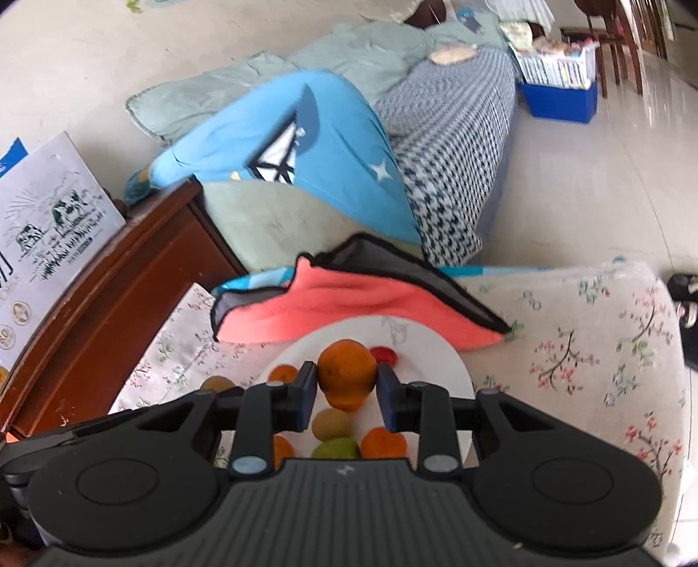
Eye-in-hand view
In the real scene, the point at (553, 425) and the point at (258, 198) are separated by four hundred twelve millimetres, point to point.
The point at (359, 288) and the point at (391, 40) sit about one thousand four hundred forty millimetres from each other.
As far as I can tell, the point at (391, 40) is one thousand one hundred forty-nine millimetres from the camera.
